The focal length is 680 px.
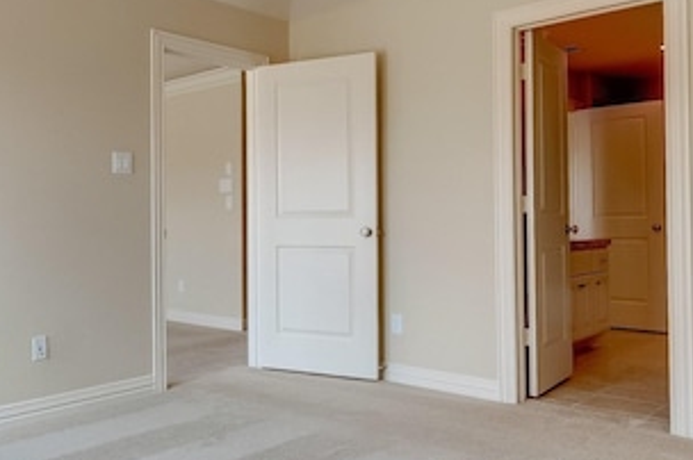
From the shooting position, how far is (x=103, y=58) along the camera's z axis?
3525 mm

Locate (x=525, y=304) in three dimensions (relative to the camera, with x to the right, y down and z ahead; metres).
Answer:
(0.93, 0.39, 3.98)

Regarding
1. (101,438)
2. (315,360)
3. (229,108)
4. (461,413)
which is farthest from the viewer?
(229,108)

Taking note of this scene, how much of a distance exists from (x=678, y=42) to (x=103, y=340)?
318cm

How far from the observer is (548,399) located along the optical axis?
4021 mm

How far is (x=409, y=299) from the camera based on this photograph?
429 cm

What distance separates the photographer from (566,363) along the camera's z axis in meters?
4.48

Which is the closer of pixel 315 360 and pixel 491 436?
pixel 491 436

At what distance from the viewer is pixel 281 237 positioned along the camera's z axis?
448cm

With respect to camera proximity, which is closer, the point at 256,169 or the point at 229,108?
the point at 256,169

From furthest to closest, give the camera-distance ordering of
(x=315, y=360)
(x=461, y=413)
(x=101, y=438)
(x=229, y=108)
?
1. (x=229, y=108)
2. (x=315, y=360)
3. (x=461, y=413)
4. (x=101, y=438)

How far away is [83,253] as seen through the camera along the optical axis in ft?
11.4

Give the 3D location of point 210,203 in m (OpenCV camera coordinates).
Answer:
(-1.29, -0.25, 6.28)

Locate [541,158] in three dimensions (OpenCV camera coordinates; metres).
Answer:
(1.06, -0.42, 4.08)

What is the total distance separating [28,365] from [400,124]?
2.53 metres

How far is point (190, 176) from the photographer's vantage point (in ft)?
21.2

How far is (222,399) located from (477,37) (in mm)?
2464

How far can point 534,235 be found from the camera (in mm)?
3975

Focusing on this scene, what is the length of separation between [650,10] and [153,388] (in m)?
4.10

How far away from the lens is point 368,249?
14.0ft

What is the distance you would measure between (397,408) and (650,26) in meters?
3.56

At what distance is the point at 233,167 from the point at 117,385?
110 inches
